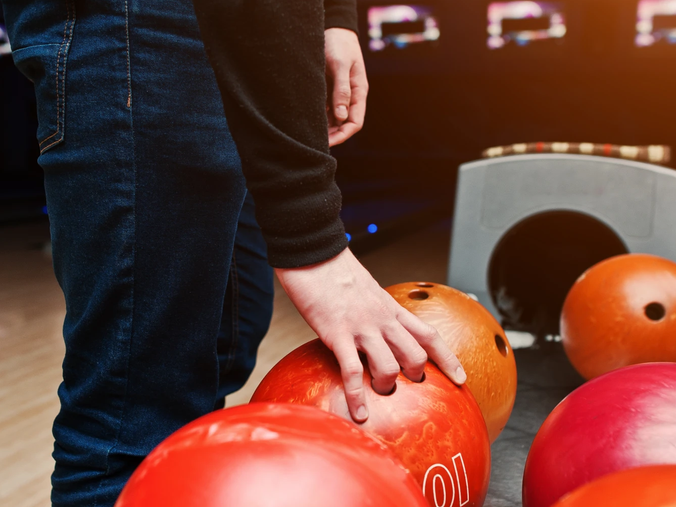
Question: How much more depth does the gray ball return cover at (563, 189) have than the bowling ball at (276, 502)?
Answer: 111.5 cm

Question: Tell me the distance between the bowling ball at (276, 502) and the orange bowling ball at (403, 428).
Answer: 22.4 cm

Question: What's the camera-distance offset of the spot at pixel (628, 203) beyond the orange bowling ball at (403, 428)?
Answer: 87.2 cm

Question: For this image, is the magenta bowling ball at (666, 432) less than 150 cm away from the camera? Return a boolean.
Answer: true

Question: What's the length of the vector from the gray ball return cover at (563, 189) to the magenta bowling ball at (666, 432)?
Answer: 102.0 cm

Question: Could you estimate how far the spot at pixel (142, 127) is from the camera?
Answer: 70.2 cm

